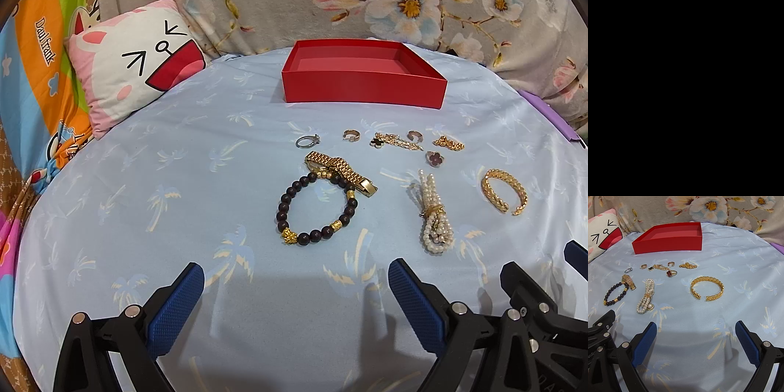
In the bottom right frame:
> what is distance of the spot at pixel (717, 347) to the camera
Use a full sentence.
The spot at pixel (717, 347) lies at roughly 113 mm from the camera.
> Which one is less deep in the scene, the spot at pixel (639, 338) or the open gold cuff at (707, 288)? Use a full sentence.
Comparing how far the spot at pixel (639, 338) and the open gold cuff at (707, 288) are from the camera, the nearer is the spot at pixel (639, 338).
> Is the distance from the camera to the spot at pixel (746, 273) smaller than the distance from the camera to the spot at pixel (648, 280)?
No.
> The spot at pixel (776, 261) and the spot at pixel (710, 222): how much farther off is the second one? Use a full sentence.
How much farther the spot at pixel (710, 222) is than the spot at pixel (776, 261) from the camera: 233 mm.
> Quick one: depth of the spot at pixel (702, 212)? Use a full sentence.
The estimated depth of the spot at pixel (702, 212) from the camera is 467 mm.
